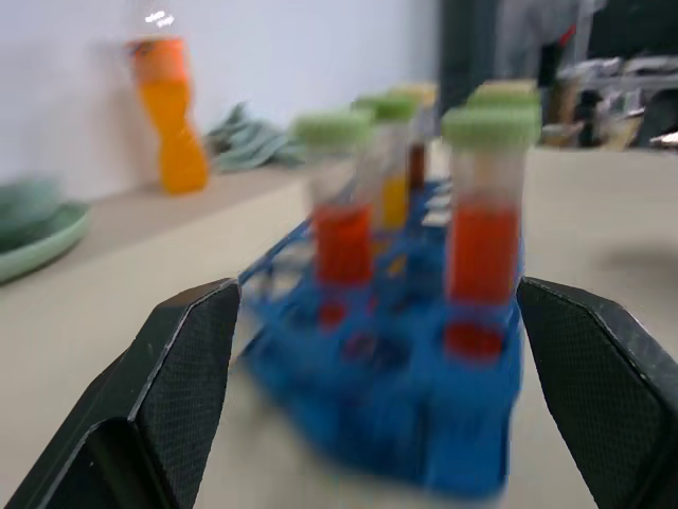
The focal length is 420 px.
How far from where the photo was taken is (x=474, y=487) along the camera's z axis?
0.465 feet

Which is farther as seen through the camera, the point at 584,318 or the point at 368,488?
the point at 368,488

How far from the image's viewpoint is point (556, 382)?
84 millimetres

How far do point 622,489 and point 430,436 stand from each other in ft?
0.342

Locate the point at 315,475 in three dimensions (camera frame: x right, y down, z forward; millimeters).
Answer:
(-9, 82, 154)

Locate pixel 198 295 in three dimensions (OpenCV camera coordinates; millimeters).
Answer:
(-27, 8, 81)

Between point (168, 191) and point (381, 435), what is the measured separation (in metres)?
0.460

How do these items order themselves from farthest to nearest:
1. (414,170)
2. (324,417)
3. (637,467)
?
(414,170)
(324,417)
(637,467)

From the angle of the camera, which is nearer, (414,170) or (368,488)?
(368,488)

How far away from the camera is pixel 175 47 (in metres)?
0.471

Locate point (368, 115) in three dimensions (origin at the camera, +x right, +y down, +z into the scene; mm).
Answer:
(12, -57, 171)

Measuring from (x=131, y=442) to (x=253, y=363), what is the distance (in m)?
0.157

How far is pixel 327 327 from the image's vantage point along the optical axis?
0.173m

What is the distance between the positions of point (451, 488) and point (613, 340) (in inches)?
4.01

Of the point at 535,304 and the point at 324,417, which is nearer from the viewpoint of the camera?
the point at 535,304

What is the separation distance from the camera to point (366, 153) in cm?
17.3

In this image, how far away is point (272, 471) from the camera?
0.511 ft

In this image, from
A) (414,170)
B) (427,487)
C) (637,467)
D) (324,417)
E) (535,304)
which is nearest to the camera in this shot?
(637,467)

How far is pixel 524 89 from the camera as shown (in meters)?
0.205

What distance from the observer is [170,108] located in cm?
49.0

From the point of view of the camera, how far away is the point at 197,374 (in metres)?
0.074
